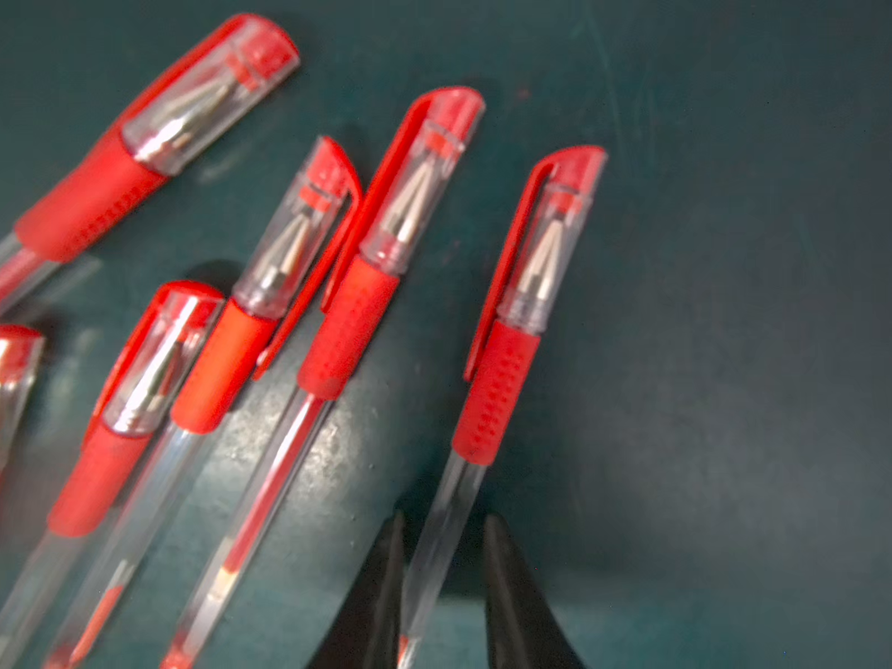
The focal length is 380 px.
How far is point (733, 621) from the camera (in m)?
0.101
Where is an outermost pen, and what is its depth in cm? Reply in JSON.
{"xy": [200, 96], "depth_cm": 7.2}
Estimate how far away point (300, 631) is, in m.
0.103
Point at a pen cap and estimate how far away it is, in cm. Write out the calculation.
Position in the image: (252, 59)
Edges: (138, 161), (280, 29)
Apparent span = √((280 − 138)² + (161 − 29)²) = 194 px
Real span ≈ 3.6 cm
Depth = focal length × real span ÷ apparent span = 380 × 3.6 ÷ 194 = 7.1 cm
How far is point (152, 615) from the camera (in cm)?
10.1
